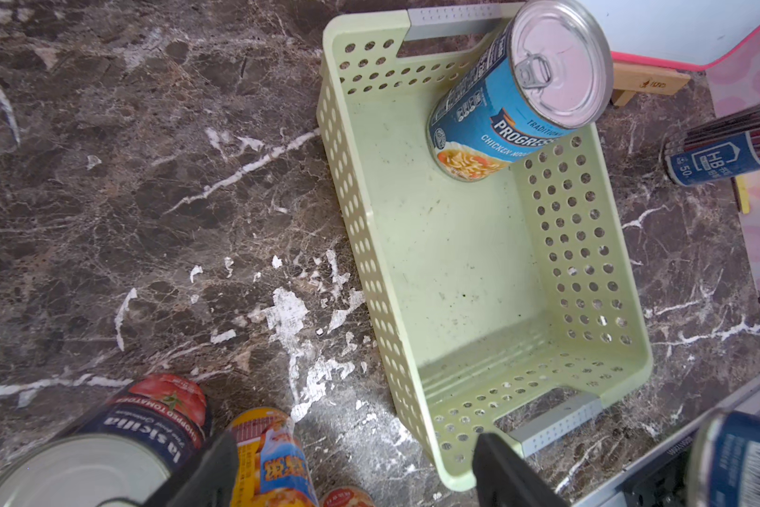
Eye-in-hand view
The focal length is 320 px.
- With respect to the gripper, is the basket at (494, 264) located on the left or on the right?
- Pretty sure it's right.
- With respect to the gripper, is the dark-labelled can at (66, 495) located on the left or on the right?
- Pretty sure it's left.
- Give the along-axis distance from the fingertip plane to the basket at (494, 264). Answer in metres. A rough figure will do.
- Around 0.22 metres forward.
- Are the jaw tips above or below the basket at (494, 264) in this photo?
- In the photo, the jaw tips are below the basket at (494, 264).
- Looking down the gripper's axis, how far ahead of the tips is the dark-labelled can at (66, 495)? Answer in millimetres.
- Close to 14 millimetres.
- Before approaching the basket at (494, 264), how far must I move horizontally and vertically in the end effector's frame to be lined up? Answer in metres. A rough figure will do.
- Go 0.14 metres right and 0.05 metres down.
